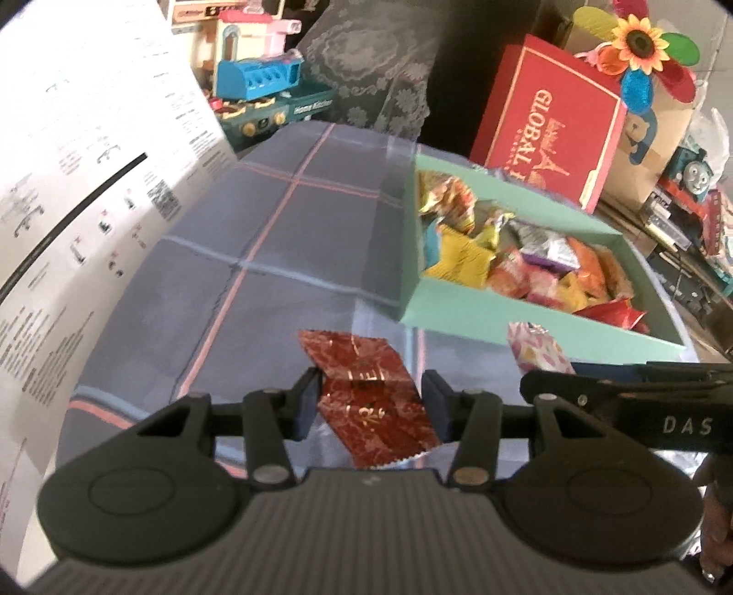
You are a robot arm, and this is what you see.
I wonder if the pink packet at (538, 353) is further away from the camera than the red foil snack packet at (367, 389). Write 1 for yes and 0 for no.
Answer:
1
How much depth separates the mint green box at (463, 316) from the spot at (539, 130) (m)? Number only.
Answer:
0.369
From where the camera stands, is the spot at (277, 208) or the spot at (320, 344) closer?
Answer:
spot at (320, 344)
Is it the spot at (222, 381) or the spot at (350, 343) that's closer to the camera?
Answer:
spot at (350, 343)
Compare the depth of the spot at (410, 196) and the spot at (504, 176); which is closer to the camera?
Answer:
spot at (410, 196)
dist the pink packet at (538, 353) to the spot at (277, 208) (m)? Number only.
Answer:
0.303
